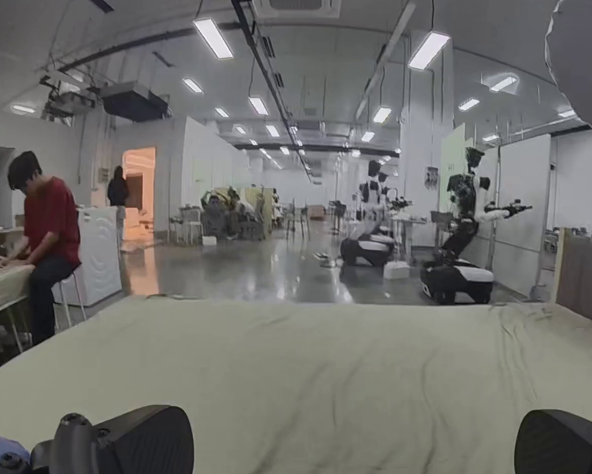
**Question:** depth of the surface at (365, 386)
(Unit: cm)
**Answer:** Around 52.8 centimetres.

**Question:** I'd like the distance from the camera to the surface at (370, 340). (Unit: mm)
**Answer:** Around 753 millimetres.

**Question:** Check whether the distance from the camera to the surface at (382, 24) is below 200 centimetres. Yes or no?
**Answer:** No.

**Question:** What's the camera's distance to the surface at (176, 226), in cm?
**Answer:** Around 669.8 centimetres.

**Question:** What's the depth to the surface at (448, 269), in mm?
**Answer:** Around 2394 millimetres.

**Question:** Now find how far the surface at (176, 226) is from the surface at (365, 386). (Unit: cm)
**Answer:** Around 689.4 centimetres.

